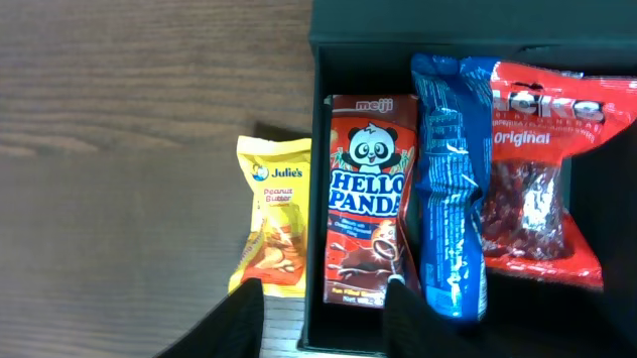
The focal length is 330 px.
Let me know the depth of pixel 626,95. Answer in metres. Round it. roughly 0.18 metres
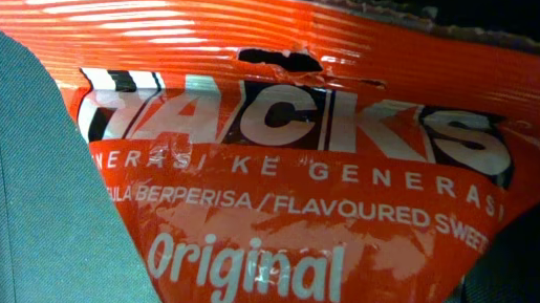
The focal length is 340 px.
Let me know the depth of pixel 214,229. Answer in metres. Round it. roughly 0.07 metres
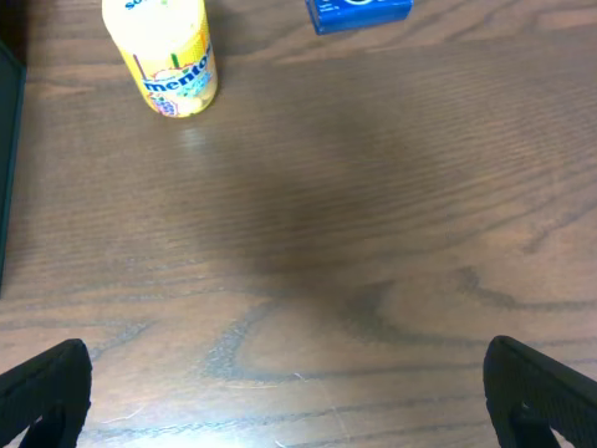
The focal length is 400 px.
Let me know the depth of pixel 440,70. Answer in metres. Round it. roughly 0.32 metres
